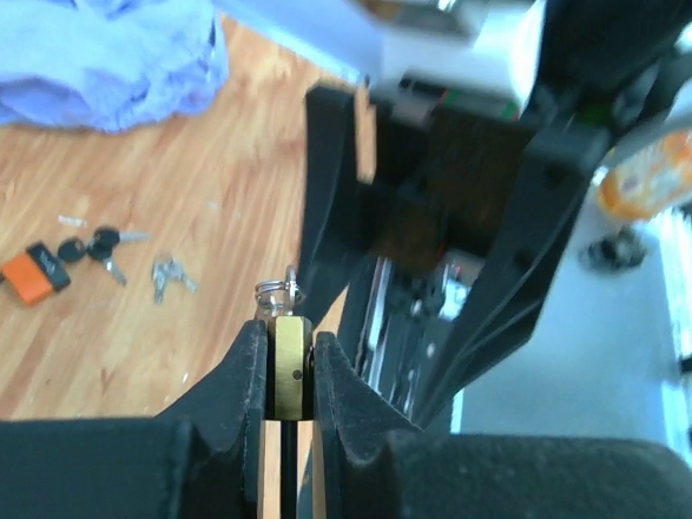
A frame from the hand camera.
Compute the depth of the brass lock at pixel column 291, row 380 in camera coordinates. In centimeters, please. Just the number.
12.1

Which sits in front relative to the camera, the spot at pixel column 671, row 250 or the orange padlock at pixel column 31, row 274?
orange padlock at pixel column 31, row 274

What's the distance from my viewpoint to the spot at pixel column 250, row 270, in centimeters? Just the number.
53.9

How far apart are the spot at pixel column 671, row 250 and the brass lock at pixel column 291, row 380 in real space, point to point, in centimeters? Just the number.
99.8

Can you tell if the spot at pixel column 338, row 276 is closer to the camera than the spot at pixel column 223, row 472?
No.

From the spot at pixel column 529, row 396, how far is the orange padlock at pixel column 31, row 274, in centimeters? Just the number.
57.0

